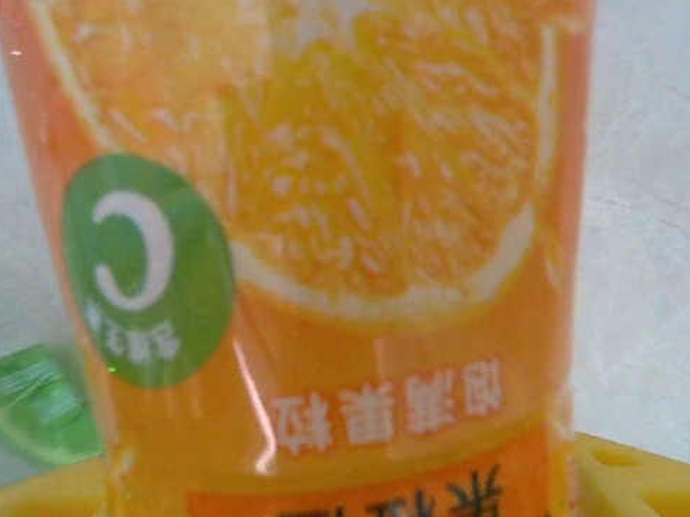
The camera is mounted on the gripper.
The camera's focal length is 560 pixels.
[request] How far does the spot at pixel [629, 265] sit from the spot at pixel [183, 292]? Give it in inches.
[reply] 4.9
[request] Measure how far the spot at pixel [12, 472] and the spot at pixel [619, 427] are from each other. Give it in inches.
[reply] 5.5
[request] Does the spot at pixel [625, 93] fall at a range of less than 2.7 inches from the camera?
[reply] nope
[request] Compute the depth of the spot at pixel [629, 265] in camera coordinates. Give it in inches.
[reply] 5.6
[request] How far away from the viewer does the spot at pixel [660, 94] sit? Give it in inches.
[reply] 5.4
